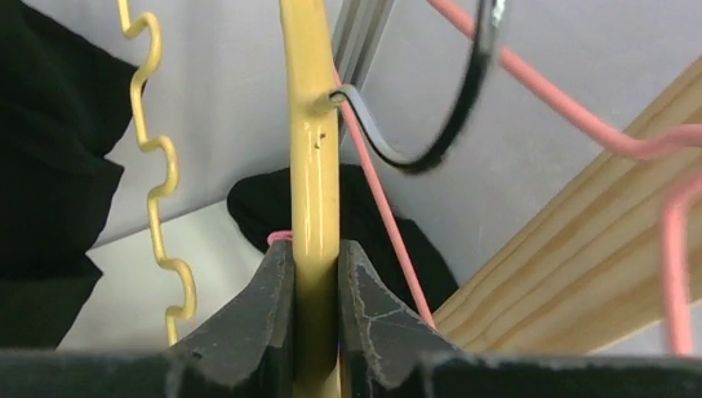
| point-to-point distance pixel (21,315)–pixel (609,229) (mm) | 292 |
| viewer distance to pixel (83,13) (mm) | 346 |
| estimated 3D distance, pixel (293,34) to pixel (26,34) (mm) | 202 |
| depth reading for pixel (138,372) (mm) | 34 |
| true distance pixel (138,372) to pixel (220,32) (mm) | 423 |
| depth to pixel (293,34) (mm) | 125 |
